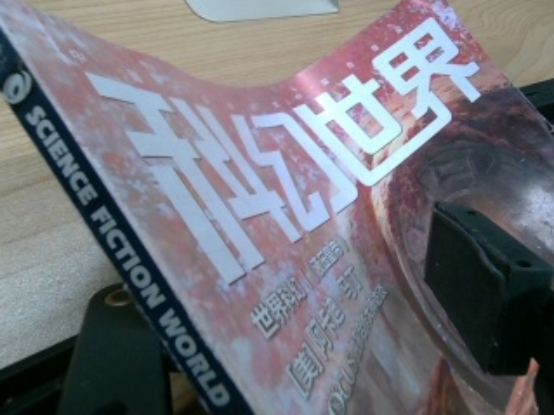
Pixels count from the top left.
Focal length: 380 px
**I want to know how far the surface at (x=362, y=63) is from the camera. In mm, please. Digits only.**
149

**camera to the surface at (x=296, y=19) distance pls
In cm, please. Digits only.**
19.4

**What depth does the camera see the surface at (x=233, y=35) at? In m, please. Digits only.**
0.171

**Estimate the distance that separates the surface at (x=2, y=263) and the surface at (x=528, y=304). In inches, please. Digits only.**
4.6

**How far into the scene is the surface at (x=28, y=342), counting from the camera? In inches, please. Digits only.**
3.5

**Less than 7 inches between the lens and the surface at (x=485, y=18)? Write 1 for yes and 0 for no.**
0

